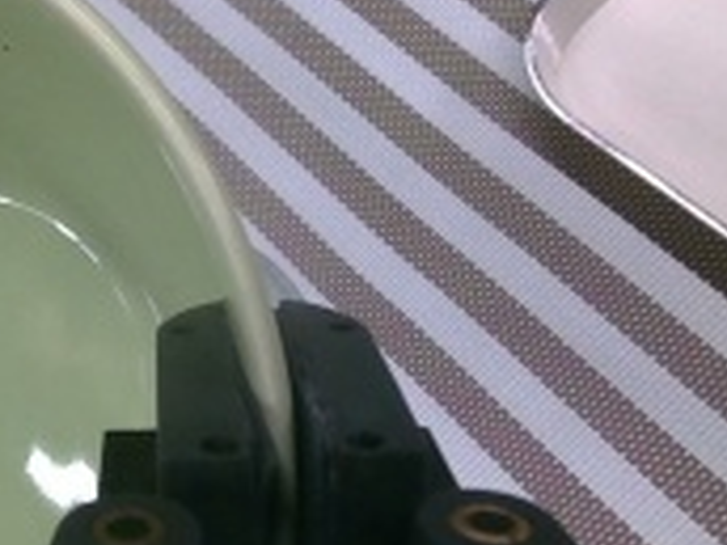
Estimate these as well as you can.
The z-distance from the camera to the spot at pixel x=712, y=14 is 27 centimetres.
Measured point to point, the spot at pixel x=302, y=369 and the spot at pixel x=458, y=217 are 18 centimetres apart.
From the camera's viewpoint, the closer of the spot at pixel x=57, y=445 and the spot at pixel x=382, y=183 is the spot at pixel x=57, y=445.
